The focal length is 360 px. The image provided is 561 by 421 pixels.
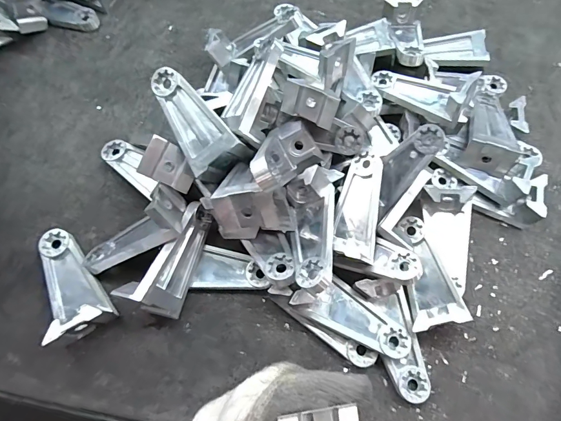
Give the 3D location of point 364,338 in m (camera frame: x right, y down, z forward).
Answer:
(0.066, 0.099, 0.284)

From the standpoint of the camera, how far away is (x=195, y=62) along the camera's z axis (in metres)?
0.408

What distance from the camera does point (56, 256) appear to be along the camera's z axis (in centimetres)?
31.9

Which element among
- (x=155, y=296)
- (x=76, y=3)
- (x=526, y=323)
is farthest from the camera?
(x=76, y=3)

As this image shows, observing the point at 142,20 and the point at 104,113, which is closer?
the point at 104,113

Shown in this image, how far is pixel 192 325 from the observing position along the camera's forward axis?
0.306 m

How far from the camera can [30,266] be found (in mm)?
323

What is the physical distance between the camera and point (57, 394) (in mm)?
289

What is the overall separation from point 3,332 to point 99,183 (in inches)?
5.61

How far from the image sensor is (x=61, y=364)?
29.4 centimetres

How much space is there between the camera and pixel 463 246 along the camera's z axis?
1.020ft

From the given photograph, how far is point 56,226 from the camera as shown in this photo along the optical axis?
336mm

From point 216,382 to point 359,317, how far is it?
0.405ft

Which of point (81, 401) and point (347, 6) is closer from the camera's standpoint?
point (81, 401)

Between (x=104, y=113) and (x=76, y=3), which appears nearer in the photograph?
(x=104, y=113)

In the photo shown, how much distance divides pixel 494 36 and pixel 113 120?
44.5 cm

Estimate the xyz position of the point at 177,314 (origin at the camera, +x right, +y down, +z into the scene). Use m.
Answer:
(-0.081, 0.082, 0.292)

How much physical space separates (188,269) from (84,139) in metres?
0.181

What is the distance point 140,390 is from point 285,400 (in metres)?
0.146

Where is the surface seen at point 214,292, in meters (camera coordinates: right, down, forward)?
(-0.056, 0.070, 0.314)

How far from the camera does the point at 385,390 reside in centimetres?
28.6

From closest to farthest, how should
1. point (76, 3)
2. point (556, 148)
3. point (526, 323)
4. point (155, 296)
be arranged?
point (155, 296) < point (526, 323) < point (556, 148) < point (76, 3)

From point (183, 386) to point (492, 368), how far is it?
0.247 metres
